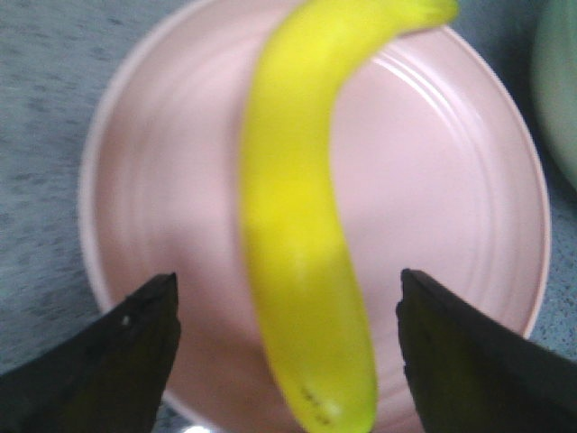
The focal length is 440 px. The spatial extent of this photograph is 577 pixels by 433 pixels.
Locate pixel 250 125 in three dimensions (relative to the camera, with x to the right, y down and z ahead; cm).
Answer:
(-1.5, -2.7, 16.6)

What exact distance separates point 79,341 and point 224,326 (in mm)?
96

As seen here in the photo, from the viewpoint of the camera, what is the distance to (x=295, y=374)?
13.8 centimetres

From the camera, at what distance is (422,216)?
0.691ft

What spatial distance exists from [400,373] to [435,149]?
0.106 meters

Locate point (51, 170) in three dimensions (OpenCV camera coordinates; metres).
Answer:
(-0.090, -0.010, 0.170)

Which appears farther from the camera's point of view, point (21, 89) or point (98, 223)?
point (21, 89)

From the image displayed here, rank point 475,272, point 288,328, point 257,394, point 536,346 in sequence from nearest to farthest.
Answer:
1. point 536,346
2. point 288,328
3. point 257,394
4. point 475,272

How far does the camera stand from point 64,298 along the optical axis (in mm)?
162

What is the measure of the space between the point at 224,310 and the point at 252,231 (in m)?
0.041

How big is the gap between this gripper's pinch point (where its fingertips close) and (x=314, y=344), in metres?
0.025

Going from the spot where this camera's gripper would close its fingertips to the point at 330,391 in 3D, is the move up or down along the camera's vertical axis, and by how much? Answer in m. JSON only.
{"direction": "down", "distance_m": 0.025}

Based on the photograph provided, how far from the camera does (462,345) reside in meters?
0.081

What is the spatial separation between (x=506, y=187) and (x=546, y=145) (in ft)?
0.097

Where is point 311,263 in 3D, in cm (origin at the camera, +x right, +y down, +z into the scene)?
(0.7, 2.1, 14.3)

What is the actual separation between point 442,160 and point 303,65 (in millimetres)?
91

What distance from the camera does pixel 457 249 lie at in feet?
0.696

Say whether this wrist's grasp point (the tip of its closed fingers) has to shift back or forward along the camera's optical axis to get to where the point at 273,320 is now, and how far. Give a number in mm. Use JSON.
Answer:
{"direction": "forward", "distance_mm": 26}

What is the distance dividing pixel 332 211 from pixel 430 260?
0.245ft

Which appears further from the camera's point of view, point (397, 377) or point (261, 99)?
point (397, 377)

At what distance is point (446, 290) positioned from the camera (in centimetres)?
10.2

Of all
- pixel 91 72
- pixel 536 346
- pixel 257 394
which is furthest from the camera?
pixel 91 72

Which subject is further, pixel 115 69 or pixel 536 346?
pixel 115 69

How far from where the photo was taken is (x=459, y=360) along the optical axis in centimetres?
8.3

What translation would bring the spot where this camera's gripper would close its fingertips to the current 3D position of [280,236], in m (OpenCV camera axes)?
(-0.002, -0.020, 0.029)

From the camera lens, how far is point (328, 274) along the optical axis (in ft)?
0.471

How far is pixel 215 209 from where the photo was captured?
0.182 meters
